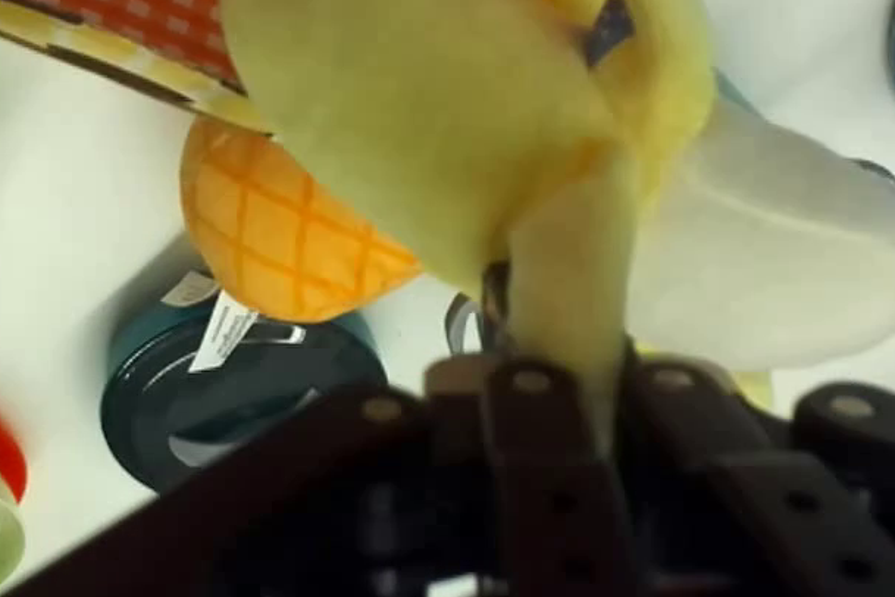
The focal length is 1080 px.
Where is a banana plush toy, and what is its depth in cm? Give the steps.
Location: (523, 156)
Opposite edges: (406, 246), (704, 17)
Size in the image = sqrt((704 - 406)^2 + (246 - 17)^2) = 376 px
Actual size: about 5.5 cm
Distance = focal length * actual size / size in the image = 1080 * 5.5 / 376 = 15.8 cm
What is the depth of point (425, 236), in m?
0.165
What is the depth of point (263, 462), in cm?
11.1
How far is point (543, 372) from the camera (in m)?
0.130
